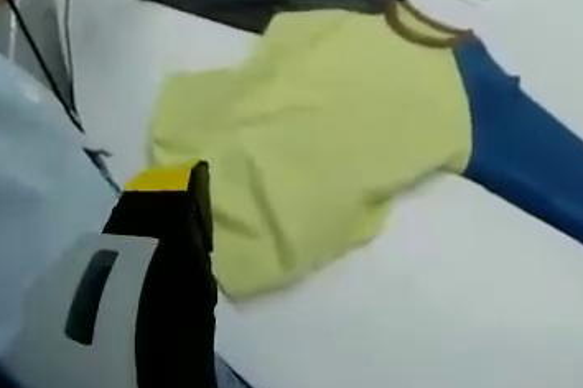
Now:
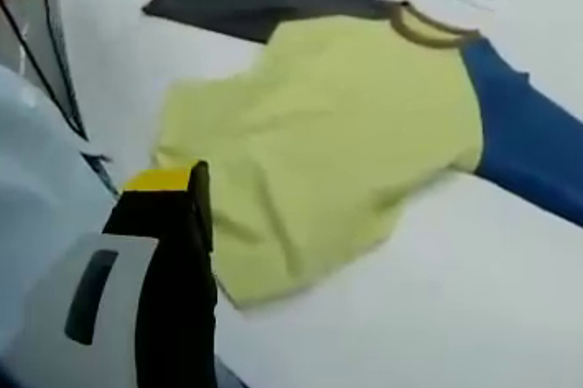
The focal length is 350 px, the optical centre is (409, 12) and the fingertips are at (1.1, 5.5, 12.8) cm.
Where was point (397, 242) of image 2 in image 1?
[386, 240]
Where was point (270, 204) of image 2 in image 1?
[264, 198]
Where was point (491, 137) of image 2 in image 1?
[480, 139]
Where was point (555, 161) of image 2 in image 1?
[543, 167]
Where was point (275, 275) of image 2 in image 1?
[268, 268]
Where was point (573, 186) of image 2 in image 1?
[560, 192]
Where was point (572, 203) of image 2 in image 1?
[558, 209]
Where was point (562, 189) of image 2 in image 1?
[549, 195]
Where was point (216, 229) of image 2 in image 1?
[215, 228]
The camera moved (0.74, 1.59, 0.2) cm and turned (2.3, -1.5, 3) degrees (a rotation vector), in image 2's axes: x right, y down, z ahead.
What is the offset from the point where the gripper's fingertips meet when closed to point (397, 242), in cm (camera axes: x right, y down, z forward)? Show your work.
Same point in image 1: (386, 240)
Lens distortion: too large to triangulate
Depth by eye: about 24.5 cm
Right of the camera: about -1.0 cm
Down from the camera: about 19.1 cm
From the fingertips = (right, down, depth) - fingertips = (-1.0, 19.1, 24.5) - (1.1, 5.5, 12.8) = (-2.1, 13.6, 11.7) cm
Between the fingers? no
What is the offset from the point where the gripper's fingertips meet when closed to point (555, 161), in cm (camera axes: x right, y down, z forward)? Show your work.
Same point in image 1: (543, 167)
Lens distortion: noticeable, but triangulation still works here
Corrected for the turn = (543, 167) rotated by (-2.3, 1.5, -3) degrees = (565, 178)
Shift in y = 178 - 161 = 17 px
Pixels from centre = 178 - 12 = 166 px
Depth = (focal length * move down - pixels from centre * move ahead) / shift = (350 * 1.59 - 166 * 0.2) / 17 = (556.5 - 33.2) / 17 = 523.3 / 17 = 30.8 cm
Right of the camera: about 14.8 cm
Down from the camera: about 15.1 cm
From the fingertips = (right, down, depth) - fingertips = (14.8, 15.1, 30.8) - (1.1, 5.5, 12.8) = (13.7, 9.6, 18.0) cm
Between the fingers? no
